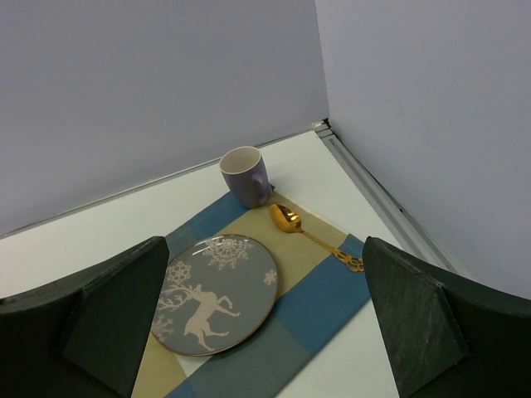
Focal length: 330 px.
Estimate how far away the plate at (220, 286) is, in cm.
53.9
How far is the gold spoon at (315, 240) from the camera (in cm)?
56.7
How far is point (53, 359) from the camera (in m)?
0.072
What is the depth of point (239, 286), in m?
0.509
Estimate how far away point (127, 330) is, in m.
0.109
